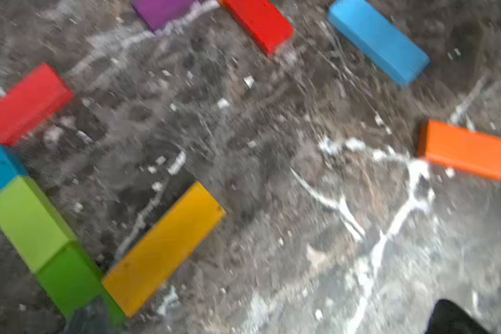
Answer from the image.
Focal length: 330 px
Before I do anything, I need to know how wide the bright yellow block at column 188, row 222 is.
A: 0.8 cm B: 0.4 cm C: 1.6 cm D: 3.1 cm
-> D
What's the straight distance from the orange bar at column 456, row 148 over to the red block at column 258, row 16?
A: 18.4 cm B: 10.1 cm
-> A
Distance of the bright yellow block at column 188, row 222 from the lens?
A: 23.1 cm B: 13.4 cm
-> A
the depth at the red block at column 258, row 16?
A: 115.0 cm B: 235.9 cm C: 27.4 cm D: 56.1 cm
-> C
